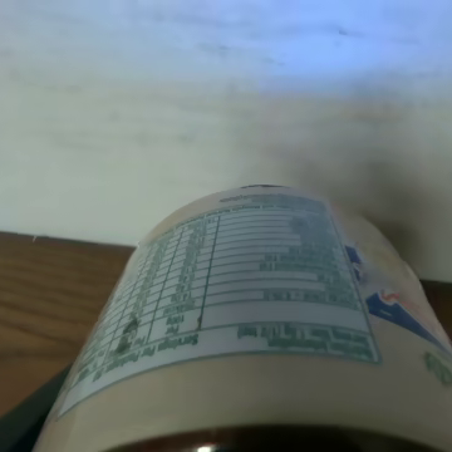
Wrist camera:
wrist-cam fingertip alignment to the labelled bottle at [259, 301] ... Right by 0.0 in, then up by 1.3 in.
